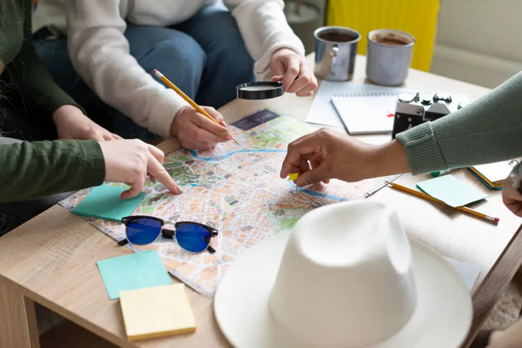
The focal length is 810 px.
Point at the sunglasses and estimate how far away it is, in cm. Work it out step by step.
Location: (156, 230)
Edges: (125, 228), (216, 235)
Size in the image = sqrt((216 - 125)^2 + (235 - 228)^2) = 91 px
True size ≈ 12.9 cm
Distance = focal length * true size / size in the image = 810 * 12.9 / 91 = 114.8 cm
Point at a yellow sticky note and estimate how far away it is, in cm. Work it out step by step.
Location: (156, 312)
Edges: (122, 312), (191, 310)
Size in the image = sqrt((191 - 122)^2 + (312 - 310)^2) = 69 px
True size ≈ 8.9 cm
Distance = focal length * true size / size in the image = 810 * 8.9 / 69 = 104.5 cm
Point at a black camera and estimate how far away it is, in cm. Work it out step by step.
Location: (421, 109)
Edges: (393, 117), (463, 103)
Size in the image = sqrt((463 - 393)^2 + (117 - 103)^2) = 71 px
True size ≈ 11.9 cm
Distance = focal length * true size / size in the image = 810 * 11.9 / 71 = 135.8 cm
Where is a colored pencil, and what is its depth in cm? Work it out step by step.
Location: (440, 201)
Edges: (386, 181), (497, 221)
Size in the image = sqrt((497 - 386)^2 + (221 - 181)^2) = 118 px
True size ≈ 17.8 cm
Distance = focal length * true size / size in the image = 810 * 17.8 / 118 = 122.2 cm
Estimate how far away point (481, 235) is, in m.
1.174
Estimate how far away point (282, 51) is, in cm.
149.7
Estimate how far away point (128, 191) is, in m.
1.208
